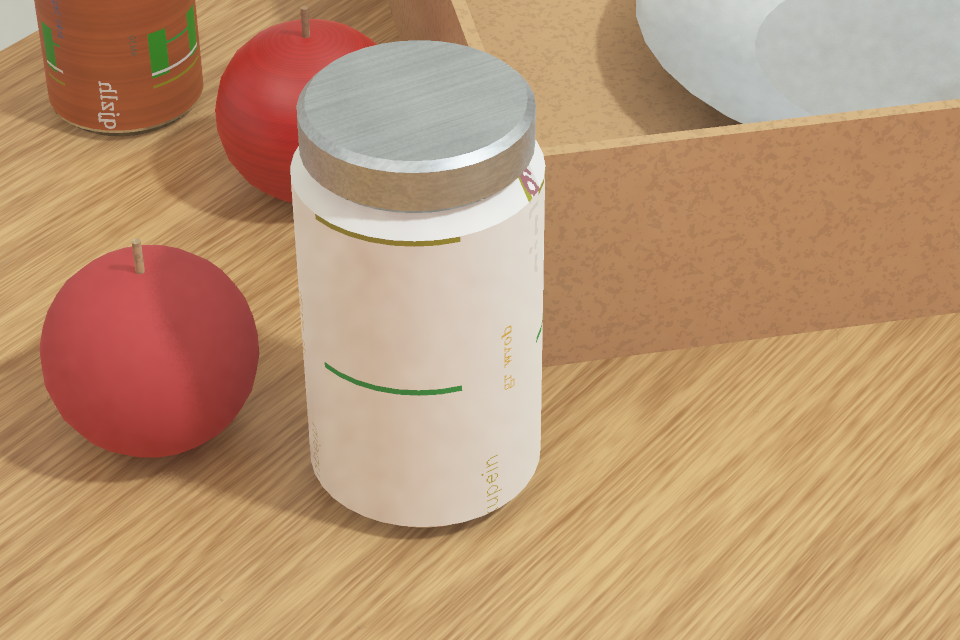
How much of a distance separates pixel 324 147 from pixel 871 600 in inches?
7.31

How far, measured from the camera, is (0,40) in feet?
6.763

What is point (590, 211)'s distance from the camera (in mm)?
609

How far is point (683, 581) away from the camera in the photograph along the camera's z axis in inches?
22.50

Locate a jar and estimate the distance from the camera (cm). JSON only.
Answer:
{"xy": [420, 280], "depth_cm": 52.8}

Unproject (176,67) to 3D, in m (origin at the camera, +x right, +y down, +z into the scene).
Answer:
(-0.102, -0.085, 0.729)

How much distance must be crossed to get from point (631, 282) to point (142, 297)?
14.2cm

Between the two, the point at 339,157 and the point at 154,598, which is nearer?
the point at 339,157

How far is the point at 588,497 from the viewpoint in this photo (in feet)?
1.959

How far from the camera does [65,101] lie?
28.83 inches

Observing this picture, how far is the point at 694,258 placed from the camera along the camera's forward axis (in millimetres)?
627

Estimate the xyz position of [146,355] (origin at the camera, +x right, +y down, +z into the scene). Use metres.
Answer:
(-0.088, 0.009, 0.574)

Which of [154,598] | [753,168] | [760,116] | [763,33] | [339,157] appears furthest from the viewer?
[763,33]

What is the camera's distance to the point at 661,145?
600mm

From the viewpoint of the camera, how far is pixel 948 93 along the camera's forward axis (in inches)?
29.30

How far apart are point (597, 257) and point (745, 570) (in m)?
0.102

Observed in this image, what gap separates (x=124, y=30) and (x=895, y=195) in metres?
0.256

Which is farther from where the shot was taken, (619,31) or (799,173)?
(619,31)
